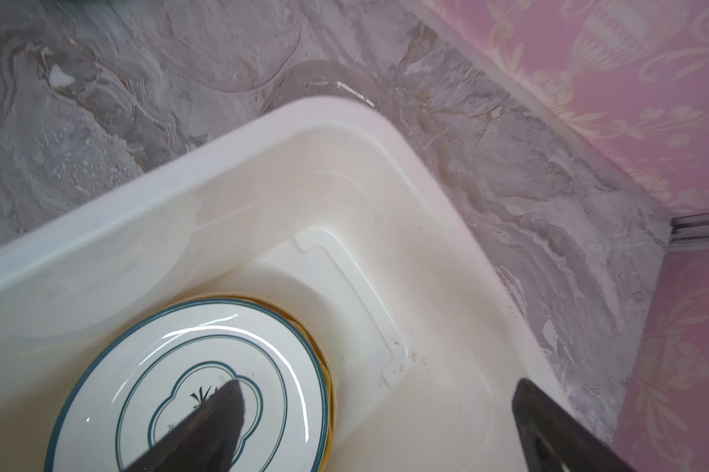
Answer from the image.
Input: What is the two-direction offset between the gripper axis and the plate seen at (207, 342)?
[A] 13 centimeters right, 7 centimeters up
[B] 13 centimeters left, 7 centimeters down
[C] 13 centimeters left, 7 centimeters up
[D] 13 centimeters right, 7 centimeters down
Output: [B]
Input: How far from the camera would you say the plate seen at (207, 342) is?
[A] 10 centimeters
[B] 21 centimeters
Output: [B]
